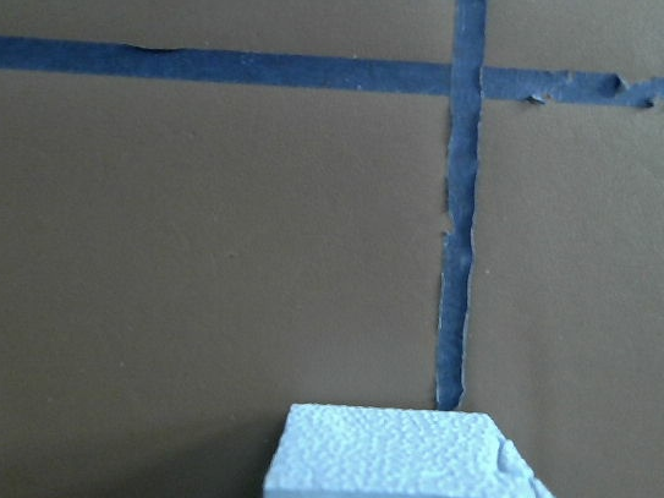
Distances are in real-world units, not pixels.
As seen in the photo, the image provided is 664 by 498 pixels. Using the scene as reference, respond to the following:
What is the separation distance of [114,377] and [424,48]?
138mm

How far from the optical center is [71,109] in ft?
0.561

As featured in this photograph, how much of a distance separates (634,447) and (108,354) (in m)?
0.165

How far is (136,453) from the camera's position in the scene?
0.576ft

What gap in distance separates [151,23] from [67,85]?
0.031m

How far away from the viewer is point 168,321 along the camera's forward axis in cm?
17.4

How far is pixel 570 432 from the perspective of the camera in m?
0.177

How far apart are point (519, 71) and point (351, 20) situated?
0.054m

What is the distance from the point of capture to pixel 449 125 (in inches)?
6.79

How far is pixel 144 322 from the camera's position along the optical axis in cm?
17.4

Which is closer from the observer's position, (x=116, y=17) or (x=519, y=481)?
(x=519, y=481)

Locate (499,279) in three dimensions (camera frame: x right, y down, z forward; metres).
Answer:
(0.052, 0.009, 0.174)

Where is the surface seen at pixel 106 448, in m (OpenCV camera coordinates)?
(-0.068, 0.061, 0.175)

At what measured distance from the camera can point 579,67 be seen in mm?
172

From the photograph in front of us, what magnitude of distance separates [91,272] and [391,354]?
0.095 m

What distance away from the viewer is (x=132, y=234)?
0.173 metres

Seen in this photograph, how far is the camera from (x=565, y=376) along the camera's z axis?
17.6 centimetres

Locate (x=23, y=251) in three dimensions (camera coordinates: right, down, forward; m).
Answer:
(-0.093, 0.001, 0.173)

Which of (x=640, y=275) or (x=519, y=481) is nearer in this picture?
(x=519, y=481)

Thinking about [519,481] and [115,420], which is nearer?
[519,481]

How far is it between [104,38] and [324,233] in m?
0.089
